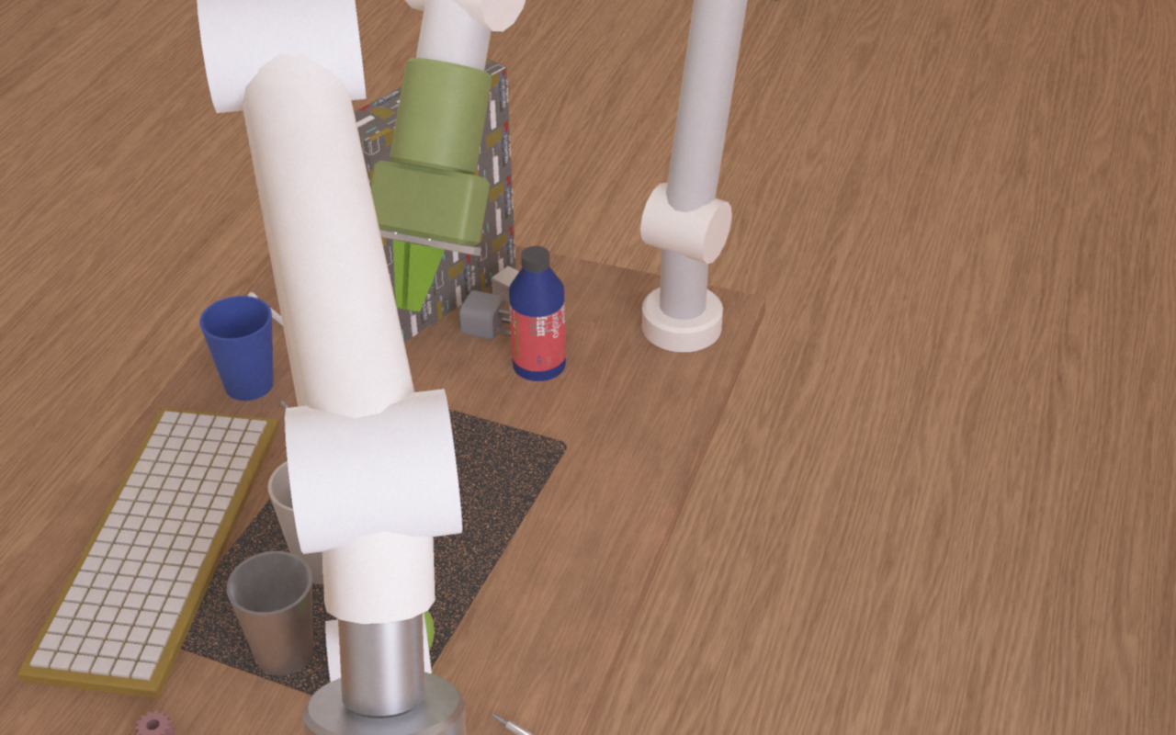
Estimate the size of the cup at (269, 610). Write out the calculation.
Real size ≈ 10.9 cm
Edge pixels: (269, 551), (271, 673)
Size in pixels = √((271 - 269)² + (673 - 551)²) = 122 px
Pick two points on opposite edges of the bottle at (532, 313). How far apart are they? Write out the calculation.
Real size ≈ 5.8 cm
Edge pixels: (510, 314), (564, 313)
Size in pixels = √((564 - 510)² + (314 - 313)²) = 54 px
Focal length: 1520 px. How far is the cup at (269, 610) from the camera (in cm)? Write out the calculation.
Distance from the camera = focal length · real size / size in pixels = 1520 · 10.9 / 122 = 135.8 cm
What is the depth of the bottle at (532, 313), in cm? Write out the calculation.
Distance from the camera = focal length · real size / size in pixels = 1520 · 5.8 / 54 = 163.3 cm
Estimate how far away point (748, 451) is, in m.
2.636
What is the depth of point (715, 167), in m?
1.590
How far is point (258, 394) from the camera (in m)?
1.646
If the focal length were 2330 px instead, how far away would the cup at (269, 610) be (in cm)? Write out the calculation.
Distance from the camera = focal length · real size / size in pixels = 2330 · 10.9 / 122 = 208.2 cm
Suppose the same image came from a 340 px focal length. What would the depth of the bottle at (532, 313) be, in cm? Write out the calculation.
Distance from the camera = focal length · real size / size in pixels = 340 · 5.8 / 54 = 36.5 cm
